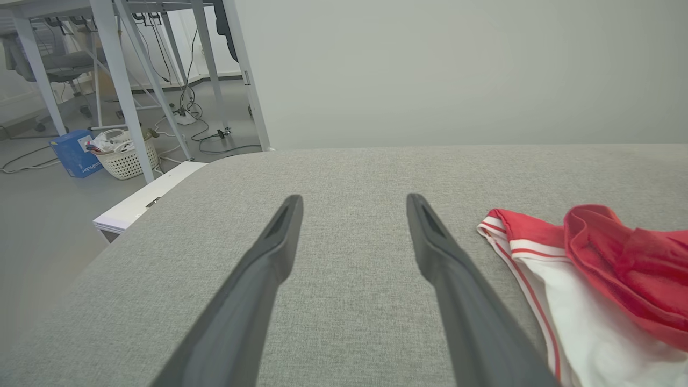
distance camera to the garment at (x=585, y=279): 0.183m
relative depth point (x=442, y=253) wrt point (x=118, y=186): -1.159m
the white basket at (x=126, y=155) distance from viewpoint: 1.195m
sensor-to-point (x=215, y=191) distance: 0.386m
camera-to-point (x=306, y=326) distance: 0.203m
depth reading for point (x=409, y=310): 0.205m
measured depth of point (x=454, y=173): 0.355m
